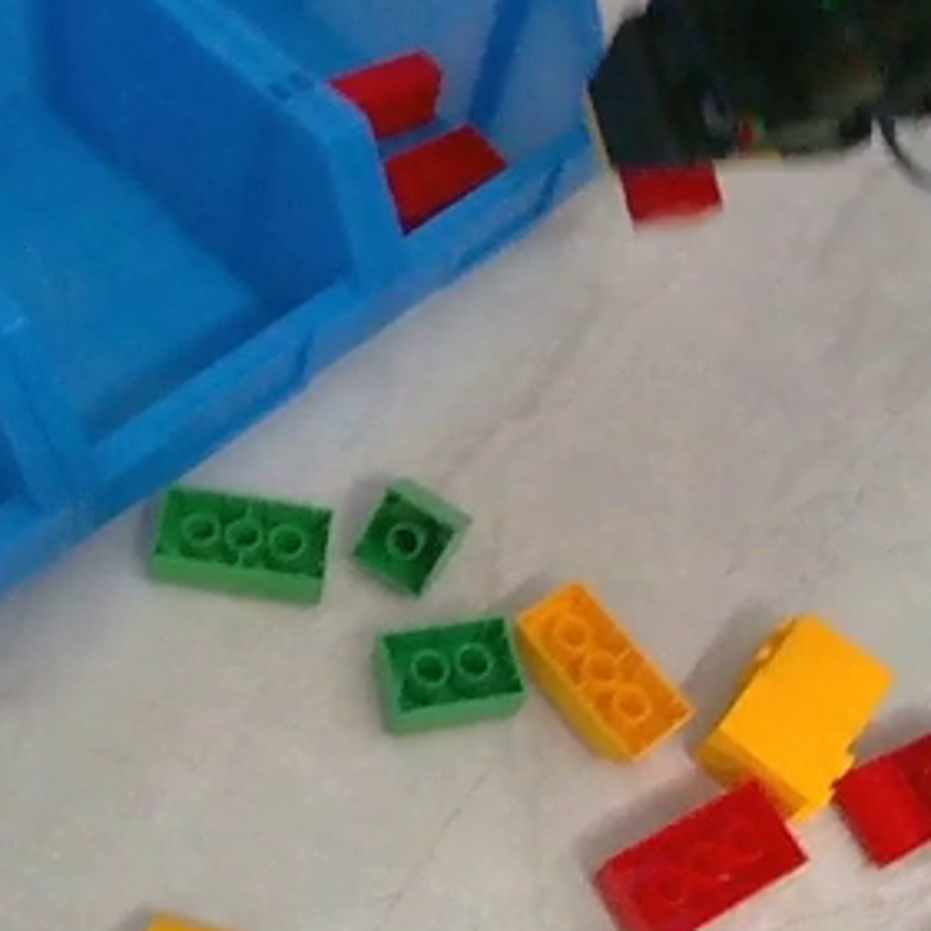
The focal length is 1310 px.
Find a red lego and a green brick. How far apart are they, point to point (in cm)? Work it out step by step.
Red lego: at (730, 849), depth ≈ 42.9 cm
Green brick: at (442, 674), depth ≈ 45.7 cm
Difference across the image ≈ 10.7 cm
Depth difference = 45.7 - 42.9 = 2.8 cm
Distance = √(difference across the image² + depth difference²) = √(10.7² + 2.8²) = 11.1 cm
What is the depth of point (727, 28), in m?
0.422
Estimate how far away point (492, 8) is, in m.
0.602
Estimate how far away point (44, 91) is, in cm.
61.4
